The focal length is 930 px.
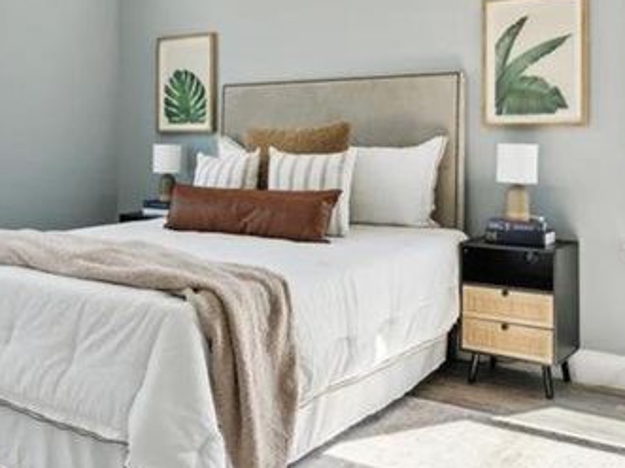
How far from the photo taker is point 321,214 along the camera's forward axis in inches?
165

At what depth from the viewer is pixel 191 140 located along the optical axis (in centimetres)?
595

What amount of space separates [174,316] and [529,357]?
78.0 inches

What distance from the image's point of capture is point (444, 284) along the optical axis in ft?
14.3

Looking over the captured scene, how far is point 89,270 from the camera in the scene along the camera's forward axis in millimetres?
3200

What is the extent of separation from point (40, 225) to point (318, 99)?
1.93 metres

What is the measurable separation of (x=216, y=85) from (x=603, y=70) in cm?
239

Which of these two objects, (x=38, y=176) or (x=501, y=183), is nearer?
(x=501, y=183)

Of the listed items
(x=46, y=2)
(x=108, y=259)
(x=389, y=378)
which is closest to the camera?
(x=108, y=259)

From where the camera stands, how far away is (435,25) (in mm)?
4861

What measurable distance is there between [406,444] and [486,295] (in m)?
0.94

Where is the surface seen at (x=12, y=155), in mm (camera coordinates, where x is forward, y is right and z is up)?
(5501, -1818, 472)

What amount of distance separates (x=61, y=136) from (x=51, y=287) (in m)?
2.87

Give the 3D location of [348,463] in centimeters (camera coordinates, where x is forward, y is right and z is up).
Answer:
(353, 12, -81)

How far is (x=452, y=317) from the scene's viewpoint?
4.47m

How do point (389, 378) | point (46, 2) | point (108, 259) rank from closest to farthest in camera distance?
1. point (108, 259)
2. point (389, 378)
3. point (46, 2)

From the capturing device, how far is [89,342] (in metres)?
3.04

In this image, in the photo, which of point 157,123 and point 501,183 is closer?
point 501,183

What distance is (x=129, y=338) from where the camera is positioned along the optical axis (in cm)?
295

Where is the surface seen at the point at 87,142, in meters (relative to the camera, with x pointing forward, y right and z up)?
(6.05, -1.49, 0.61)

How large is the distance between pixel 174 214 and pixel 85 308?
1.49m

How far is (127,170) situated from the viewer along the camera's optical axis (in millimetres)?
6294

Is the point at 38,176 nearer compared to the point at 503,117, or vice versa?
the point at 503,117
